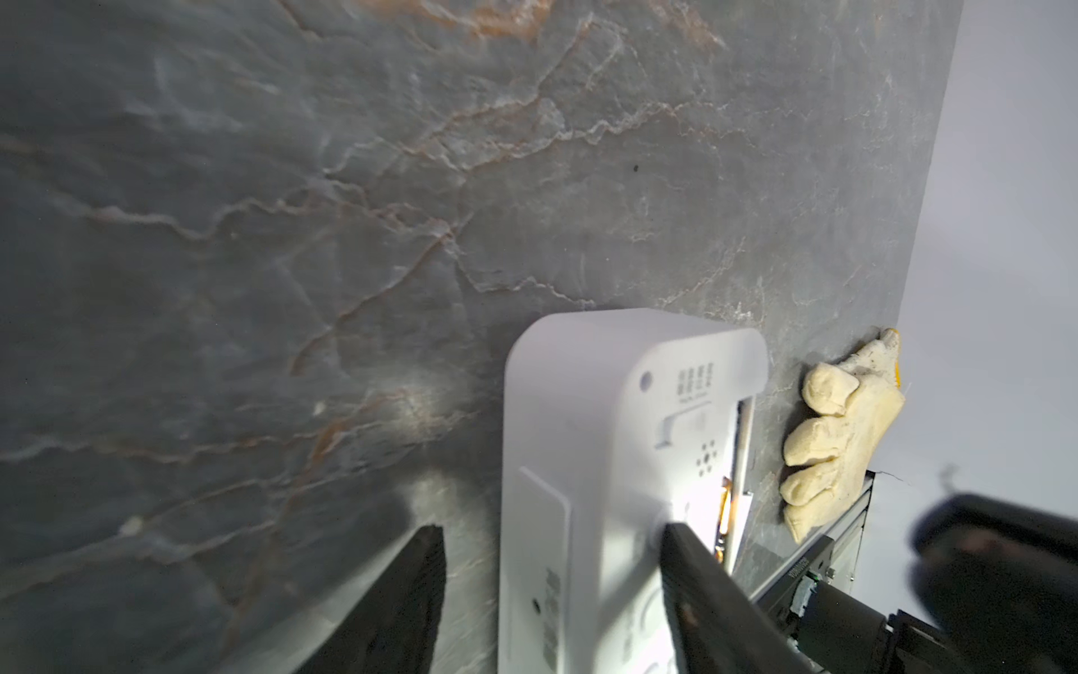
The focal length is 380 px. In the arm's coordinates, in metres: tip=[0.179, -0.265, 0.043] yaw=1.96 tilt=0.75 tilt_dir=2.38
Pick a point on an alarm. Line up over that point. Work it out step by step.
Alarm: pixel (582, 419)
Spot straight below the gripper: (543, 546)
Gap right in the picture: about 0.001 m
Gap up in the picture: about 0.035 m
Picture right, in the arm's axes = (cos(yaw), sin(yaw)) = (cos(1.96), sin(1.96)) = (-0.379, 0.925)
Picture up, in the arm's axes = (-sin(yaw), cos(yaw)) = (-0.925, -0.379)
Move = gap right * picture right + gap up * picture up = 0.001 * (-0.379, 0.925) + 0.035 * (-0.925, -0.379) = (-0.033, -0.012) m
Goal = tip + move = (0.179, -0.265) + (-0.033, -0.012) = (0.146, -0.277) m
Distance to move = sqrt((-0.033)^2 + (-0.012)^2) = 0.035 m
Already lined up (within 0.02 m)? 0.035 >= 0.02, so no
